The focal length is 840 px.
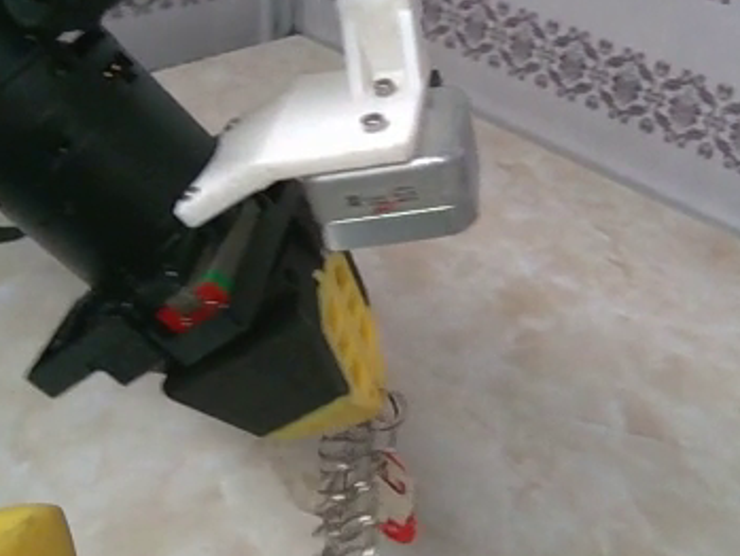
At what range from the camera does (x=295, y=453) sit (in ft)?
1.528

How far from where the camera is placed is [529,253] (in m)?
0.636

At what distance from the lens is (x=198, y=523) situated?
0.427 m

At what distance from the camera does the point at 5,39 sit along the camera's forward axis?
0.208 metres

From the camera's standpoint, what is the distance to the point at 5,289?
56.4 cm

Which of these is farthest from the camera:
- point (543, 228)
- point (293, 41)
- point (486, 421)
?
point (293, 41)

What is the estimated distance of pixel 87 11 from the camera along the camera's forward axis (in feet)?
0.649

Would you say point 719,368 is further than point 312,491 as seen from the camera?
Yes

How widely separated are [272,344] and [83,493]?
0.242 meters

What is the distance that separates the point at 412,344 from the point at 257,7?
2.006 ft

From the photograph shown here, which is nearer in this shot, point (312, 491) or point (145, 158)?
point (145, 158)

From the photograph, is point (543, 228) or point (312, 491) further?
point (543, 228)

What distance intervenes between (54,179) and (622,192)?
591mm

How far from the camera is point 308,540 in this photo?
423 mm

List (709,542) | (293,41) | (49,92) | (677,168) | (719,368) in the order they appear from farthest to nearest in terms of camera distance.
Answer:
1. (293,41)
2. (677,168)
3. (719,368)
4. (709,542)
5. (49,92)

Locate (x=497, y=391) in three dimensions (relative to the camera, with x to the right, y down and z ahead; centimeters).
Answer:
(7.9, 6.9, 51.4)

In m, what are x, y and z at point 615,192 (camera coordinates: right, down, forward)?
(0.219, -0.076, 0.723)

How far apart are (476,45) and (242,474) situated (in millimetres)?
551

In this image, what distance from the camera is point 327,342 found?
250 mm

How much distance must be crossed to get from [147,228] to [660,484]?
1.131 feet

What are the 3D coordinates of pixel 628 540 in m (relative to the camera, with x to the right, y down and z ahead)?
(0.135, 0.136, 0.431)

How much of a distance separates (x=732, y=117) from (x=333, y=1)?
0.499m

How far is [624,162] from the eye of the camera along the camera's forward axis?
0.761 metres
